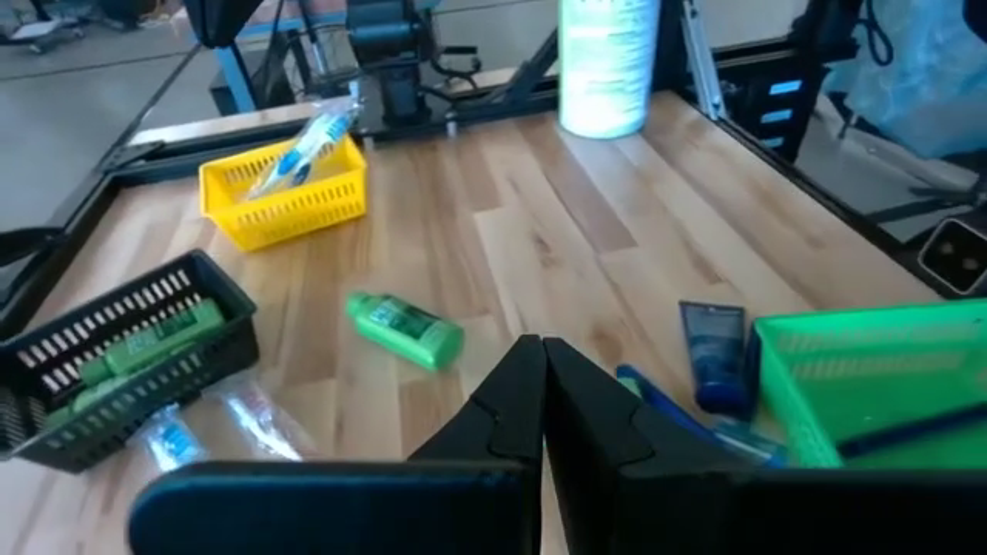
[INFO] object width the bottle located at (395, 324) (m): 0.04
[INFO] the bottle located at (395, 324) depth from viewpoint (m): 0.37
